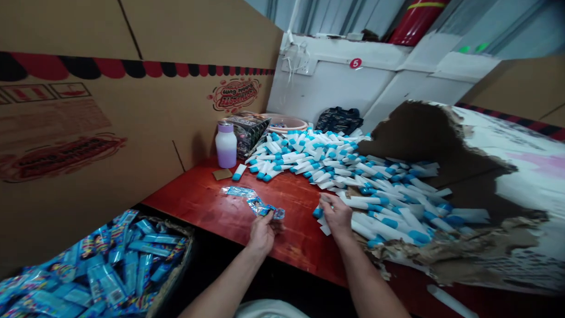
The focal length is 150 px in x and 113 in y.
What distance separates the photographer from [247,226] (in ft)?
1.33

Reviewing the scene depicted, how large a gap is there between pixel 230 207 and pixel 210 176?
0.603 ft

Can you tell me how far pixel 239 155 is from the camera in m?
0.64

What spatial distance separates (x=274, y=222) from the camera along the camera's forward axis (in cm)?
40.7

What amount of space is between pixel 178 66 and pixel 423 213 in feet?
2.76

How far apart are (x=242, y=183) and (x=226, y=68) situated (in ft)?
1.69

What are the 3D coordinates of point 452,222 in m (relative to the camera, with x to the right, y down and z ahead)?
(0.504, 0.250, 0.476)

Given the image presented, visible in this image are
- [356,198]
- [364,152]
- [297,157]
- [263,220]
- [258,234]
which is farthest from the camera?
[364,152]

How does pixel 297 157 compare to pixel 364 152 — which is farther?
pixel 364 152

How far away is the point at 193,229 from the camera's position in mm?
415

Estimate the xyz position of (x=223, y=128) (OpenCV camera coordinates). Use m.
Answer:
(-0.191, -0.128, 0.449)

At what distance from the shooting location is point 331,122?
799 mm

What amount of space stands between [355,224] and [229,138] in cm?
51.7

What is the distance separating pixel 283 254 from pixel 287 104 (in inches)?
35.97

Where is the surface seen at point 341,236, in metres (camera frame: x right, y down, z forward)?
(0.122, 0.214, 0.317)

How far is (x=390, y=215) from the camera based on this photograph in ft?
1.56

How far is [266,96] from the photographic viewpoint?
89.1cm

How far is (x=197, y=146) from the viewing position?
1.685ft

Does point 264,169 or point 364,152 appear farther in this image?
point 364,152

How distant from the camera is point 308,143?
71.1cm

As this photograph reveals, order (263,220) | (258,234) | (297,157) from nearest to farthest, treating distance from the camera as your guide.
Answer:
(258,234) → (263,220) → (297,157)

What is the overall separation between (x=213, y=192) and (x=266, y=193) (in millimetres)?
180

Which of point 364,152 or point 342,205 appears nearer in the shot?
point 342,205
